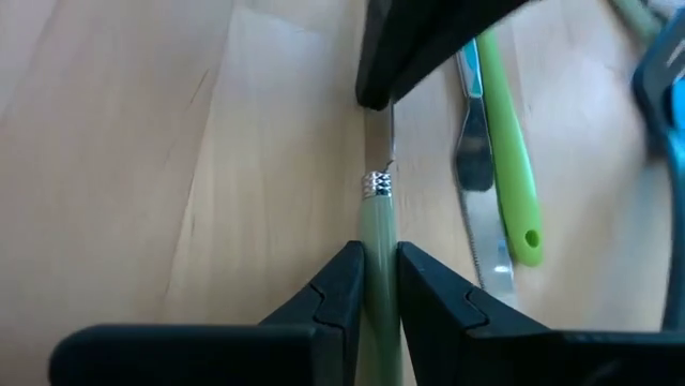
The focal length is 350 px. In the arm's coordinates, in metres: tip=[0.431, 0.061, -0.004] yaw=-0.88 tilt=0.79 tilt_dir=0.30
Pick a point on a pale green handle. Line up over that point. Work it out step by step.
Pale green handle: pixel (377, 232)
Spot straight below the gripper: (377, 256)
Offset right in the picture ≈ -0.006 m
Offset up in the picture ≈ 0.005 m
Picture right, in the arm's axes = (cos(yaw), sin(yaw)) = (cos(-0.88), sin(-0.88)) = (0.637, -0.771)
Picture up, in the arm's axes = (-sin(yaw), cos(yaw)) = (0.771, 0.637)
Move = offset right × picture right + offset up × picture up = -0.006 × (0.637, -0.771) + 0.005 × (0.771, 0.637) = (0.000, 0.008) m
Goal = tip + move = (0.431, 0.061) + (0.000, 0.008) = (0.431, 0.069) m
Length of the move = √(0.000² + 0.008²) = 0.008 m
Lined up before the move (within 0.02 m)? 0.008 < 0.02, so yes
